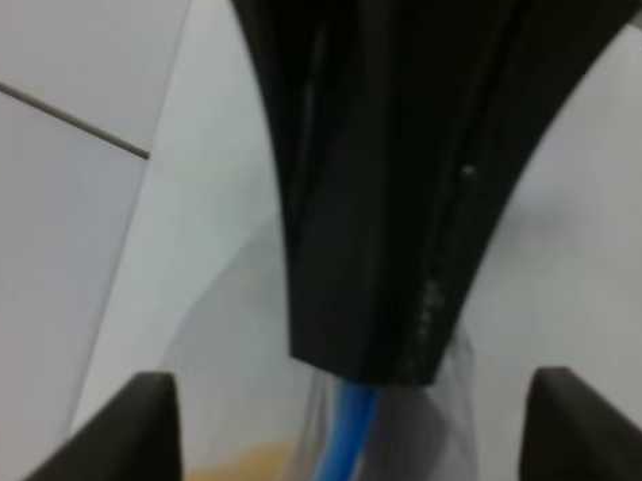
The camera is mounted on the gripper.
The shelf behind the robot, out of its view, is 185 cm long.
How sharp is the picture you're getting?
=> It's rather blurry, especially toward the bottom.
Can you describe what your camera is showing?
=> A large black object fills the upper middle of the view, with a blue strip and some clear, plastic-looking material below it, against a pale surface.
Looking at this photo, what's the depth of the spot at (x=433, y=143)? Reply in plain English.
=> 4.8 inches from the camera.
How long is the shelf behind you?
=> 185 cm
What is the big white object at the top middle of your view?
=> It's black, not white.
